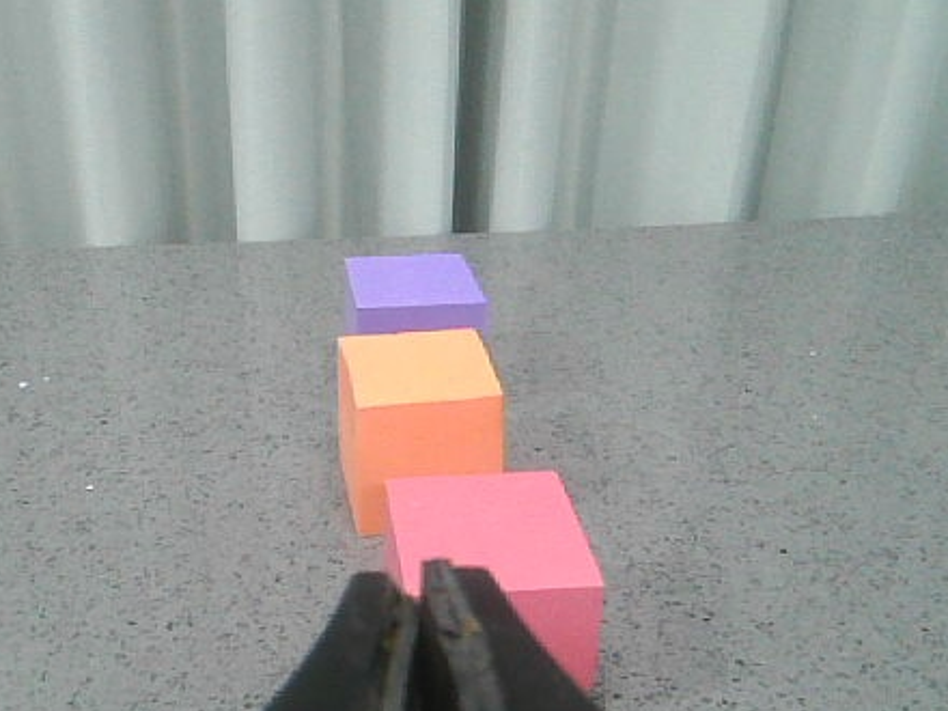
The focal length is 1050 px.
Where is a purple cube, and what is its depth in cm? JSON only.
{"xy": [397, 294], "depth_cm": 49.1}
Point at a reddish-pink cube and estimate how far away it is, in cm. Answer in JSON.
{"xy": [511, 522], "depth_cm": 33.9}
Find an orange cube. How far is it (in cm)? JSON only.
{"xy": [421, 397], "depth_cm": 40.5}
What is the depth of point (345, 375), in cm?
43.2
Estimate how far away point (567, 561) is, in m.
0.32
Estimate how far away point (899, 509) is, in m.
0.45
